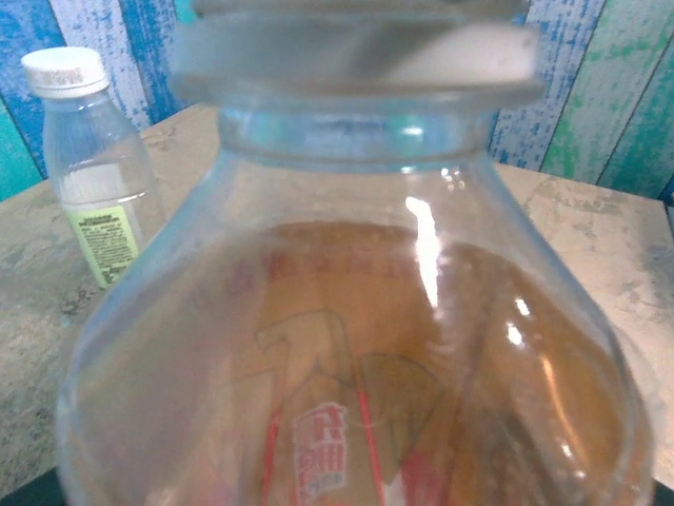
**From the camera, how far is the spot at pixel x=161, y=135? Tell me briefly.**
The spot at pixel x=161, y=135 appears at a camera distance of 601 millimeters.

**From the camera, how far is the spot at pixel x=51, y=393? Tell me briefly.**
The spot at pixel x=51, y=393 appears at a camera distance of 289 millimeters.

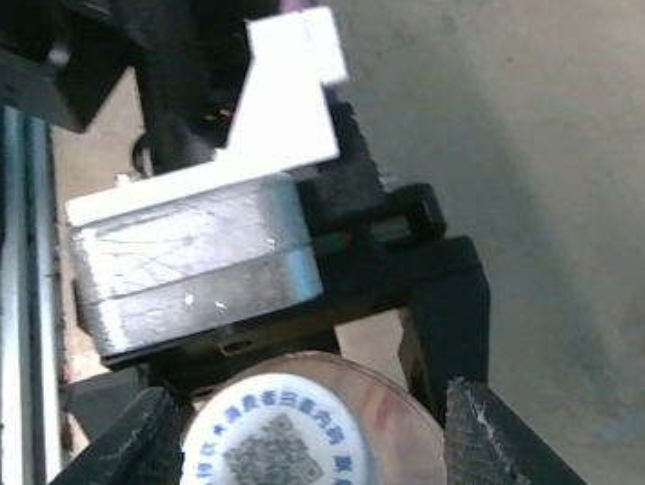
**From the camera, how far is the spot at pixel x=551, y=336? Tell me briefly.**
The spot at pixel x=551, y=336 appears at a camera distance of 361 millimeters.

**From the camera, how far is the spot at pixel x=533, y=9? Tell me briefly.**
The spot at pixel x=533, y=9 appears at a camera distance of 452 millimeters.

